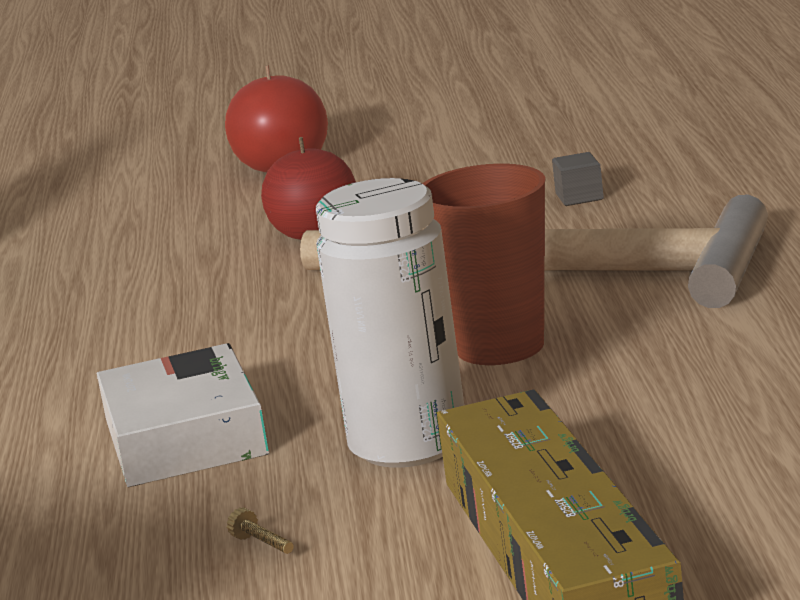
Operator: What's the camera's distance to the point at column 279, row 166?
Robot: 51.0 inches
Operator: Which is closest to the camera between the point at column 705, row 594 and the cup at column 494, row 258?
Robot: The point at column 705, row 594
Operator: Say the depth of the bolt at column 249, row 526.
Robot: 37.0 inches
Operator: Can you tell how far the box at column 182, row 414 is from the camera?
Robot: 40.1 inches
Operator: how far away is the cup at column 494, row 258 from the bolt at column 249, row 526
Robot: 8.4 inches
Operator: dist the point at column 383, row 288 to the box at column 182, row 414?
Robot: 5.3 inches
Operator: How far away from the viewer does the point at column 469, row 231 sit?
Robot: 41.6 inches
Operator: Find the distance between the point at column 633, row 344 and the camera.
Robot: 43.2 inches
